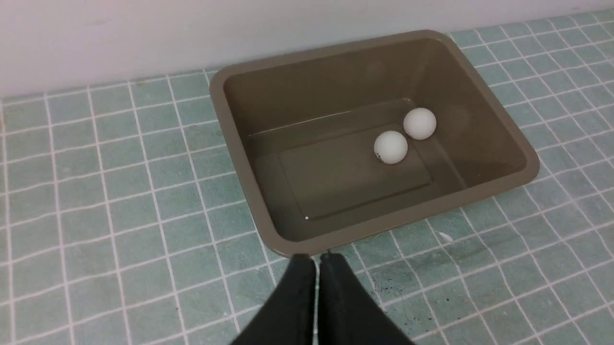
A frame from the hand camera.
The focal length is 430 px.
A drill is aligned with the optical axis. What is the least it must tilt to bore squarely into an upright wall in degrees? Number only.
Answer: 56
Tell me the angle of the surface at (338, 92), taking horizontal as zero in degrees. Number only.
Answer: 85
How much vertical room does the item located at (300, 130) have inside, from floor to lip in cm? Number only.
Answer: 10
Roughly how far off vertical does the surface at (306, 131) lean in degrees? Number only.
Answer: 88
